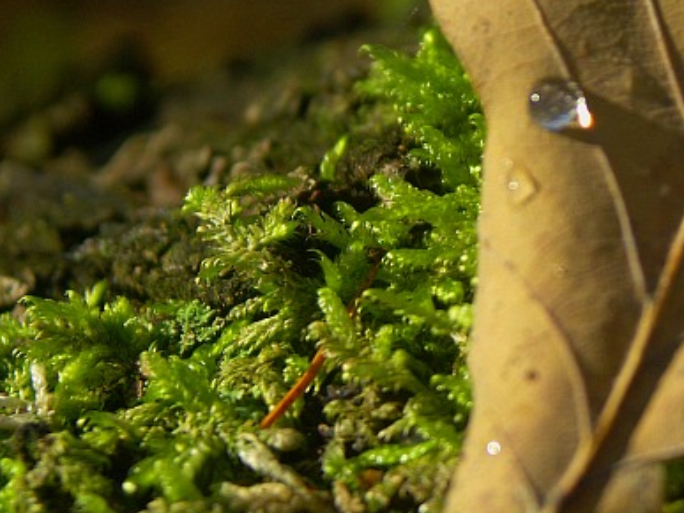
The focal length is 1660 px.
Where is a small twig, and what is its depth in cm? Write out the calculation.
Pixel: (315, 361)
Endpoints: (269, 427), (382, 255)
Apparent size = sqrt((382 - 269)^2 + (427 - 255)^2) = 206 px
Physical size ≈ 1.6 cm
Depth = focal length * physical size / apparent size = 1660 * 1.6 / 206 = 12.9 cm
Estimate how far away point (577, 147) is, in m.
0.115
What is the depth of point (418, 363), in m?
0.122
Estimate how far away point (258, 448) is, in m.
0.120
